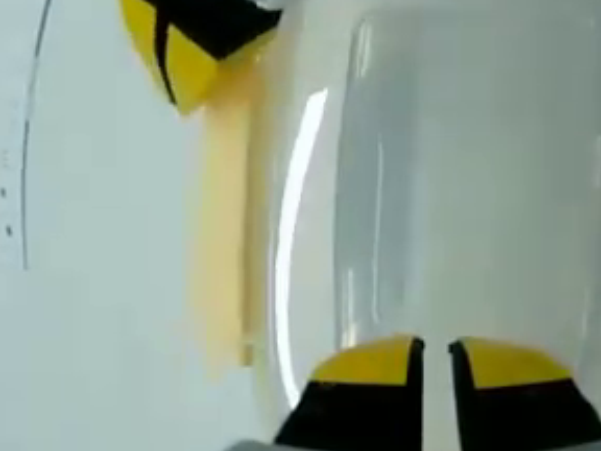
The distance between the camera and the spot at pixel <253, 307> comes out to 24 centimetres.
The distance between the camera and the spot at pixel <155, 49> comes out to 12 centimetres.
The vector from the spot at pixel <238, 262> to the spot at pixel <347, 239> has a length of 6 centimetres.
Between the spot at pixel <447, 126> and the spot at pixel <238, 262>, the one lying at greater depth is the spot at pixel <238, 262>.
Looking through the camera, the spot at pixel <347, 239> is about 21 centimetres away.
